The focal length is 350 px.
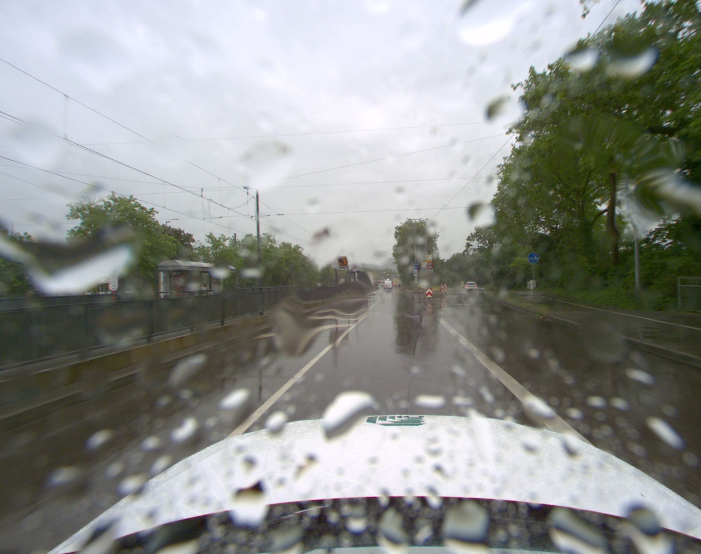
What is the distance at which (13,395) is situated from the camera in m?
4.74

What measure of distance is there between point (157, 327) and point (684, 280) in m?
17.3

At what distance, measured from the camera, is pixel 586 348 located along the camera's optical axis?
7.58 metres

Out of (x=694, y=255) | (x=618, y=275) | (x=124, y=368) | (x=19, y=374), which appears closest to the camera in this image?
(x=19, y=374)

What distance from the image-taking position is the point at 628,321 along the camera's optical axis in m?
10.4

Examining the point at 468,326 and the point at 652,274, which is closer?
the point at 652,274

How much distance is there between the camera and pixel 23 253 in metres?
32.9

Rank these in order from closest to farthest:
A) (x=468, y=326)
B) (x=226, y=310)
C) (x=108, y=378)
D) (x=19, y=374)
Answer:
(x=19, y=374) → (x=108, y=378) → (x=226, y=310) → (x=468, y=326)

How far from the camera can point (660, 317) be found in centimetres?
1058

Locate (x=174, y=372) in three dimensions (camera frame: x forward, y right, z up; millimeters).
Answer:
(6654, -3046, -1678)

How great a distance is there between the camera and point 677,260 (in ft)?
49.8

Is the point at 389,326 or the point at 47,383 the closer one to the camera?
the point at 47,383

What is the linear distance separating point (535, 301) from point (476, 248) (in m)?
39.4

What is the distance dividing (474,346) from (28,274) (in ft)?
130

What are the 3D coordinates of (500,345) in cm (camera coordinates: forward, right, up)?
(802, 359, -162)

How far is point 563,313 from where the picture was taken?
13706 millimetres

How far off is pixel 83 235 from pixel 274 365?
44760 millimetres

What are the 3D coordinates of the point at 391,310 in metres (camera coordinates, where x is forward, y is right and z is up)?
(29.13, 3.56, -2.71)

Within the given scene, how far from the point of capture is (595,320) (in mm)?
11077

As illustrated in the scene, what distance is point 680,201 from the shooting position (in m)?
9.99

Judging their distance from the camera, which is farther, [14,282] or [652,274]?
[14,282]

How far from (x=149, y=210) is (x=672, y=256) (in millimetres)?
48835

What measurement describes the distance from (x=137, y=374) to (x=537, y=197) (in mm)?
23608
